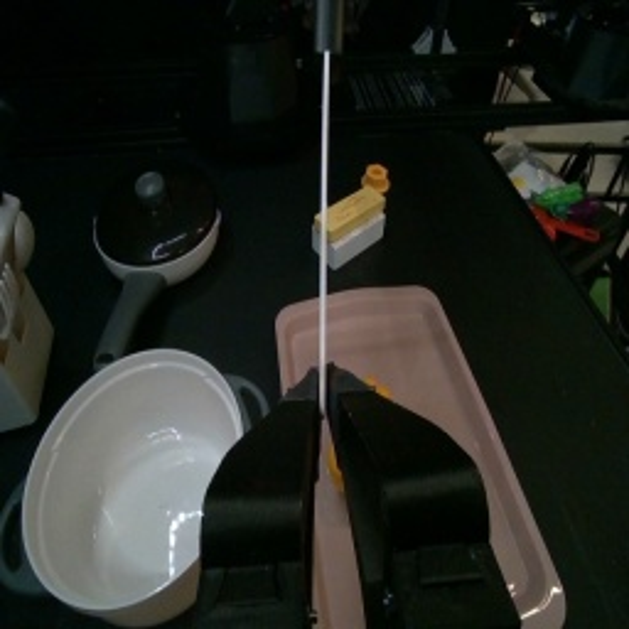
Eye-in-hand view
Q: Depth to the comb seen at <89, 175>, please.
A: Can't see any comb.
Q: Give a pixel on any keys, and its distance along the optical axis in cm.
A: No keys visible.
